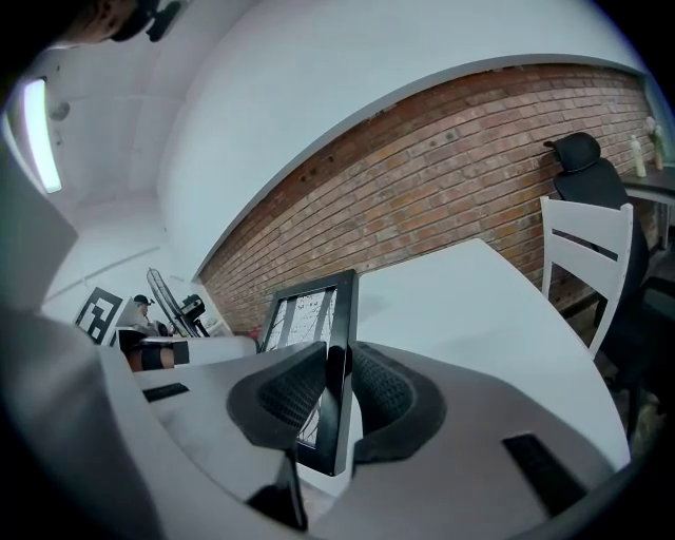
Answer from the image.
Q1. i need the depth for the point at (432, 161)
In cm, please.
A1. The depth is 56.5 cm.

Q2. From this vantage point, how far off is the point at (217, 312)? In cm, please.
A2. That's 221.0 cm.

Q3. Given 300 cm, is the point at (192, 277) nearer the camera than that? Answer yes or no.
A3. yes

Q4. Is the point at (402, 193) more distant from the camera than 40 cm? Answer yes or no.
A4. yes

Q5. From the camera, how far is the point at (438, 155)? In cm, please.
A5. About 54.5 cm from the camera.

